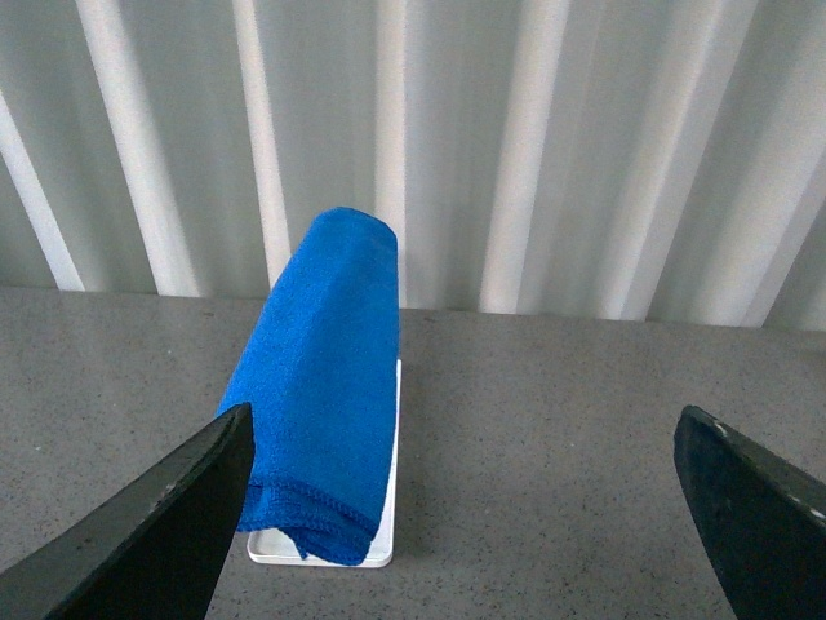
Q1. By how much should the gripper move forward to bring its tips level with the bright royal-blue fuzzy towel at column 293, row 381 (m)?
A1. 0.147

Q2. I need to line up with the bright royal-blue fuzzy towel. How far sideways (m)? Count right as positive.
A2. -0.073

